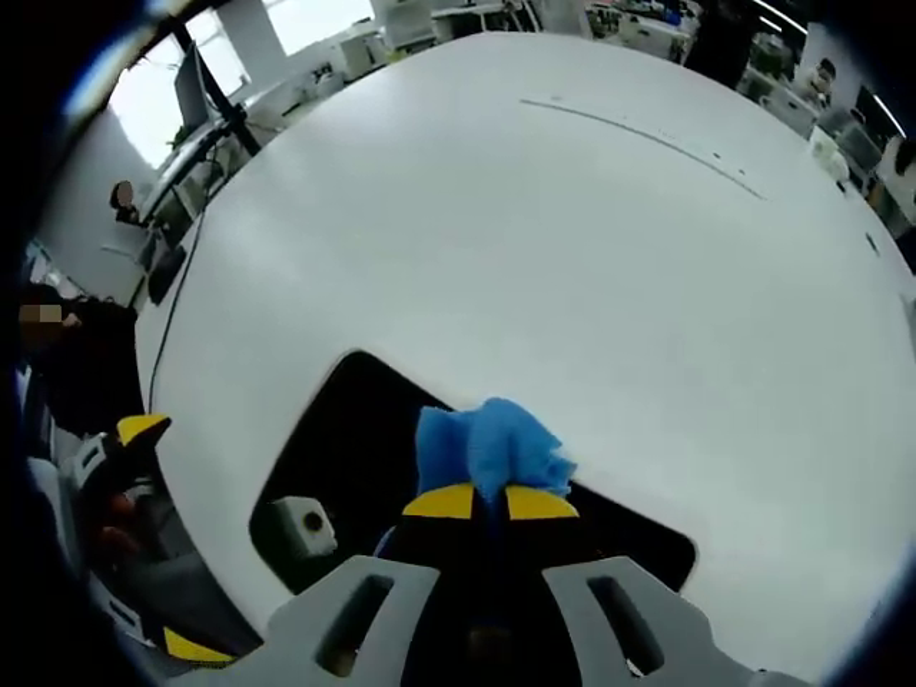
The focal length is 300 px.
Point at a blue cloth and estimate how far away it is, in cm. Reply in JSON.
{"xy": [494, 444], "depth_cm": 11.1}
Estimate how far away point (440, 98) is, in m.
0.303
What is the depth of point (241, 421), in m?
0.169
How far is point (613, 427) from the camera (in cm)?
13.9
